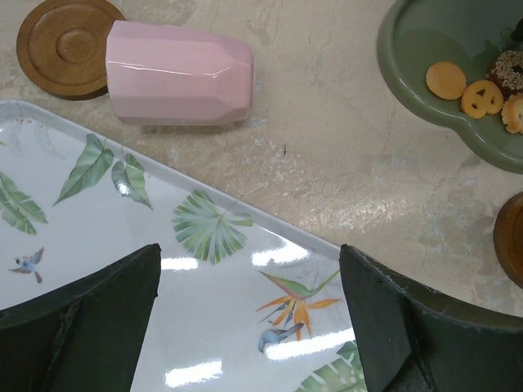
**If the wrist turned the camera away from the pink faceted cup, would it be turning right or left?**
right

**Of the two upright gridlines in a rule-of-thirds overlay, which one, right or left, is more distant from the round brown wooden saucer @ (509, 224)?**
left

